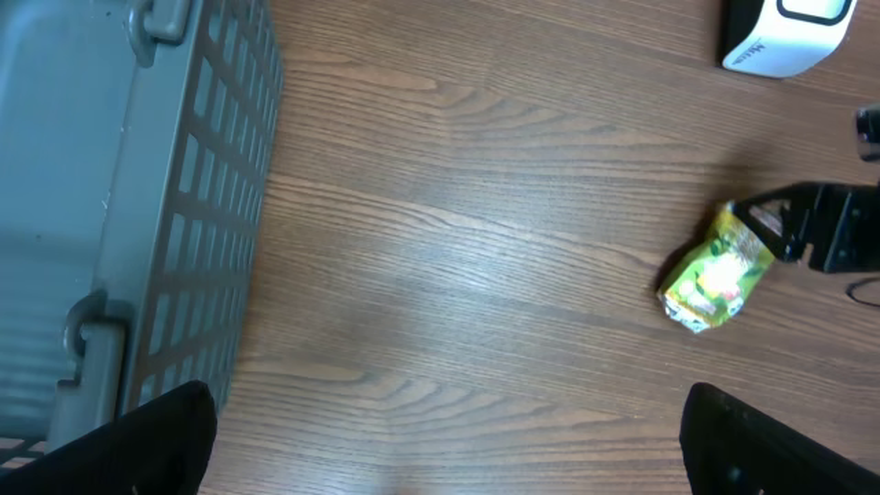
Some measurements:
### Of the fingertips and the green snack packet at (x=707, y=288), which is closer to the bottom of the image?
The fingertips are nearer the bottom of the image than the green snack packet at (x=707, y=288).

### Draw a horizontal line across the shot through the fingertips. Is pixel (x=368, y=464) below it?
Yes.

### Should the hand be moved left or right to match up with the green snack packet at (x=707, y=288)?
Right.

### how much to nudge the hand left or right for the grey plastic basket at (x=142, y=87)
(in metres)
That's 0.117 m left.

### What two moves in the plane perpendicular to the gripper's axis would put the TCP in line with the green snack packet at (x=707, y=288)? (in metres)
Move the gripper 0.246 m right and 0.142 m down.

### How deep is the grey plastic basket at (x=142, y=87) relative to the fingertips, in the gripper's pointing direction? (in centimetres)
11.1 cm or so.

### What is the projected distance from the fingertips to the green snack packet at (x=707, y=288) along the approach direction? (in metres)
0.285 m along the approach axis.

